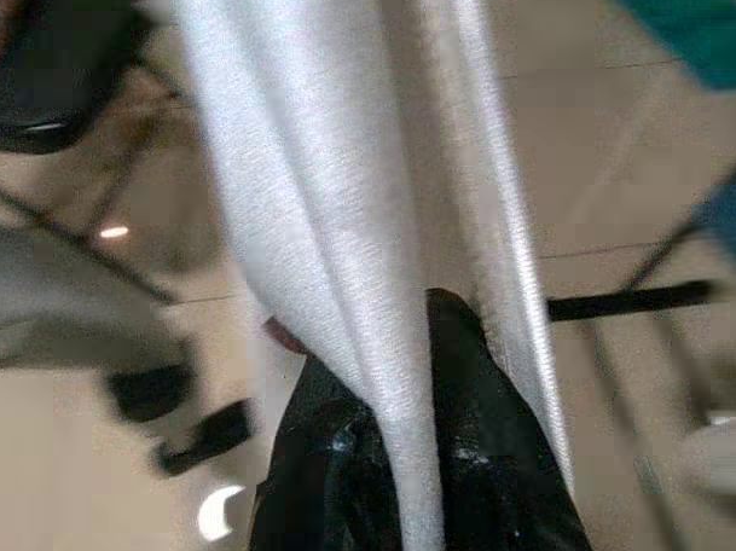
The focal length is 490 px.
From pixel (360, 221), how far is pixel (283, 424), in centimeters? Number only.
2.8
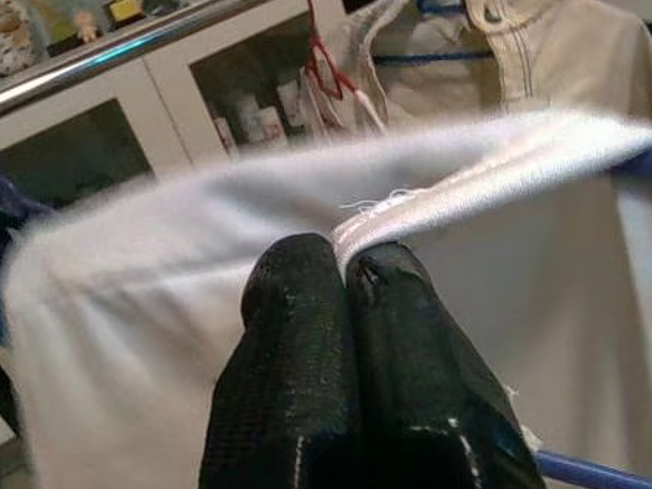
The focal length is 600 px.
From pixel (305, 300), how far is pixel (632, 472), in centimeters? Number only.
7.8
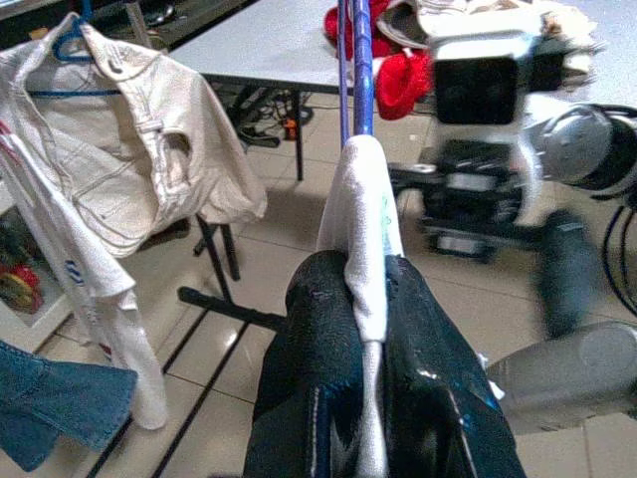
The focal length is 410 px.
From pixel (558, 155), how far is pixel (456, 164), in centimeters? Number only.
13.4
